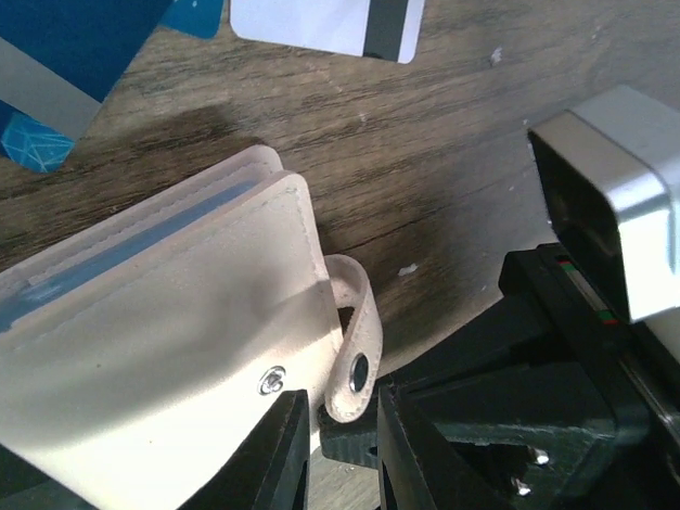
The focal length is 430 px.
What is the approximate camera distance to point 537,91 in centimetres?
16.1

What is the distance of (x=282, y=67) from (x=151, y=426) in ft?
0.286

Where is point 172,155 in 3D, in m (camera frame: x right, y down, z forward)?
(-0.036, -0.021, 0.091)

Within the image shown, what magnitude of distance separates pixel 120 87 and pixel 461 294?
15.6cm

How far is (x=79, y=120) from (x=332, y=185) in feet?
0.207

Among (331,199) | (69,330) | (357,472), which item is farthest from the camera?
(357,472)

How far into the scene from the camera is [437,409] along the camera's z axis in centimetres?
12.0

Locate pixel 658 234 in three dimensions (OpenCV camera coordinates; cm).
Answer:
(6.2, -0.4, 8.1)

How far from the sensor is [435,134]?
13.7cm

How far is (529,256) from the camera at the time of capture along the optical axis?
15.1 centimetres

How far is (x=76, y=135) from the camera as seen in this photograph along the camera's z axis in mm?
79

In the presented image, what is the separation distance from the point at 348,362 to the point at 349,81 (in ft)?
0.234

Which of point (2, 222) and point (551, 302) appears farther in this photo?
point (551, 302)

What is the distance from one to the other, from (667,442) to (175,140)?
13.8cm

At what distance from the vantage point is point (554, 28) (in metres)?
0.151

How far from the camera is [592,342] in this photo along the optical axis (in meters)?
0.121

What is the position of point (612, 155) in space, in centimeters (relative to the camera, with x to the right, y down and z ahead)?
(5.6, -2.0, 8.7)

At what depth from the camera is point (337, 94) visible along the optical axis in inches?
4.31

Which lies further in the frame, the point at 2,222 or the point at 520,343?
the point at 520,343

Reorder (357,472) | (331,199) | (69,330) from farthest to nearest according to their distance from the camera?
1. (357,472)
2. (331,199)
3. (69,330)

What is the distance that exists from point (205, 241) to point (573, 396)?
0.099 metres

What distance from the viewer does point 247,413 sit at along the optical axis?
0.111 metres

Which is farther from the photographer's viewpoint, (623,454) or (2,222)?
(623,454)
